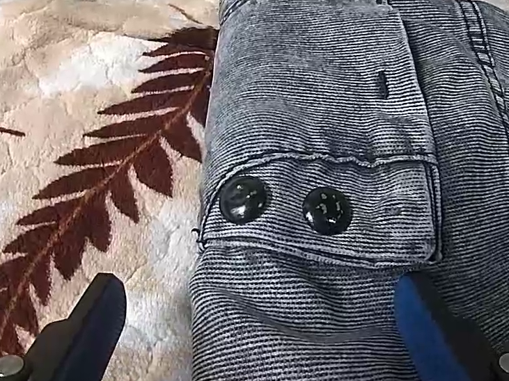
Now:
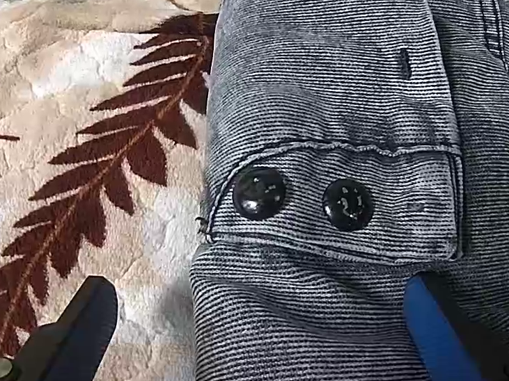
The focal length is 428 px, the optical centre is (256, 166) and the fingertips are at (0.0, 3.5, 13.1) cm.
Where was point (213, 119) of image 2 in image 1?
[208, 136]
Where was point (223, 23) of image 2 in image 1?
[219, 49]
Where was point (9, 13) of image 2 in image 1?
[19, 3]
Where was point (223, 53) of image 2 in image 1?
[219, 77]
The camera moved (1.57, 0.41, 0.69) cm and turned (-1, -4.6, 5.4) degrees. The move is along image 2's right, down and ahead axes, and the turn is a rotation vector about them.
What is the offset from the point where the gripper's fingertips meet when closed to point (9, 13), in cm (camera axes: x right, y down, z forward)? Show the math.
Same point in image 1: (19, 3)
Lens distortion: noticeable, but triangulation still works here
With the camera's turn undone = (19, 3) rotated by (1, 4.6, -5.4) degrees = (47, 22)
Disparity in x = 47 − 9 = 38 px
Pixels from centre = 47 − 256 = -209 px
Depth = (focal length × move right − pixels from centre × move ahead) ÷ disparity = (428 × 1.57 − (-209) × 0.69) ÷ 38 = (671.96 − (-144.21)) ÷ 38 = 816.17 ÷ 38 = 21.5 cm
Right of the camera ≈ -14.9 cm
Down from the camera ≈ -9.3 cm
From the fingertips = (right, down, depth) − fingertips = (-14.9, -9.3, 21.5) − (0.0, 3.5, 13.1) = (-14.9, -12.8, 8.4) cm
Between the fingers? no
